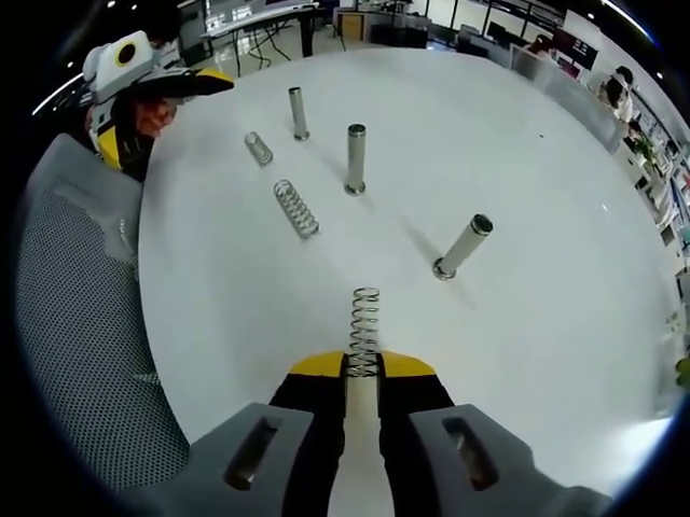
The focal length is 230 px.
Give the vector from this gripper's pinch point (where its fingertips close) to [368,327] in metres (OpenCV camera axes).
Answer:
(0.004, -0.020, 0.002)

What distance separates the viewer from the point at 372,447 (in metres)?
0.093

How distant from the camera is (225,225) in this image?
0.530ft

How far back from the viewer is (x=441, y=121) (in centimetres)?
23.9

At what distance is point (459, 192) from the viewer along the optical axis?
0.178 metres

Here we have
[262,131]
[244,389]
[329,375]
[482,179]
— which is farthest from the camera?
[262,131]

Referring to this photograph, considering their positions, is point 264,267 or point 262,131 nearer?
point 264,267

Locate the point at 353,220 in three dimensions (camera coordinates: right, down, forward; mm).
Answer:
(0, -25, 162)

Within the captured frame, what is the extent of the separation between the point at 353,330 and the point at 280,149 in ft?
0.602

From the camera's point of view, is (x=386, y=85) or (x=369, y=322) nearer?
(x=369, y=322)

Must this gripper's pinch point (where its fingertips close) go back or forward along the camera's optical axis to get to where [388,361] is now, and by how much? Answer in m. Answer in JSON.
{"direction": "back", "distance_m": 0.030}

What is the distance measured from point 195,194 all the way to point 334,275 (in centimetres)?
16.5

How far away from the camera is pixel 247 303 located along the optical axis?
0.134m

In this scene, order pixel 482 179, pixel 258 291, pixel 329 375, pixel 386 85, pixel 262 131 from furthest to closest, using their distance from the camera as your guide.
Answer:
1. pixel 386 85
2. pixel 262 131
3. pixel 482 179
4. pixel 258 291
5. pixel 329 375

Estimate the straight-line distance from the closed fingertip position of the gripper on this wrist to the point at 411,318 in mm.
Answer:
39

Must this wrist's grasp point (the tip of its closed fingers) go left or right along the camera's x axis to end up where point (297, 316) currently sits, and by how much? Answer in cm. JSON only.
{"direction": "left", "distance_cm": 3.8}

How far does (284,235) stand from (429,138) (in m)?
0.184

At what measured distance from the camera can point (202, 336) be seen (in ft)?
0.400

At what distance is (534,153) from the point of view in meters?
0.229

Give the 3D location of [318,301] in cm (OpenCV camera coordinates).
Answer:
(-2.1, 2.7, 13.5)

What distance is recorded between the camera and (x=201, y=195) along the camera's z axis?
0.586 feet

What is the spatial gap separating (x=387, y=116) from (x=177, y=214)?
0.254 metres

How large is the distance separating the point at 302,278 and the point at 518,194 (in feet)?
0.715

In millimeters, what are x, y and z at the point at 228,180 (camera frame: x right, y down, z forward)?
(-119, -72, 186)

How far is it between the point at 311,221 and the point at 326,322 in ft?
0.233

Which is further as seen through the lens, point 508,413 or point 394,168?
point 394,168

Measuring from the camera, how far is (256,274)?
0.143 meters
